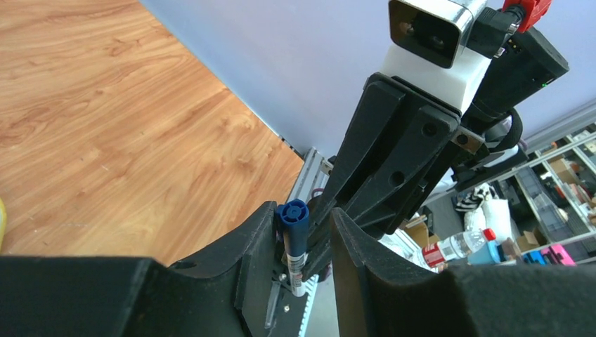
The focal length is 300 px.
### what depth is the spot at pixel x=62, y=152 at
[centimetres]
Roughly 39.2 cm

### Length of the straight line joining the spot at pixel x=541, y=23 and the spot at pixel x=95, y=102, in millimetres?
Roughly 772 mm

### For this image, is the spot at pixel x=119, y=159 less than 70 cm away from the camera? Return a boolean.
True

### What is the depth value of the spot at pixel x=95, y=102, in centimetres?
Roughly 46.2 cm

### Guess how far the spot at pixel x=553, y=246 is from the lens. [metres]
Roughly 3.573 m

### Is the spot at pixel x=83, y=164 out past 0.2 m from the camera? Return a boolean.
True

